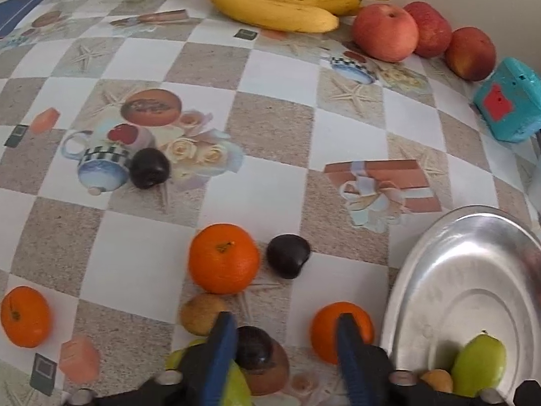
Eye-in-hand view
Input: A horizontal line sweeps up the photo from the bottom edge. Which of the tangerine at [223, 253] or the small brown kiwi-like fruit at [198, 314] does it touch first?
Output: the small brown kiwi-like fruit
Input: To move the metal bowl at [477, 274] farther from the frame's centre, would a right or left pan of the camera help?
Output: left
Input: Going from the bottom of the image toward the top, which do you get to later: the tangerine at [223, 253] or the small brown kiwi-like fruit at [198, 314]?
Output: the tangerine
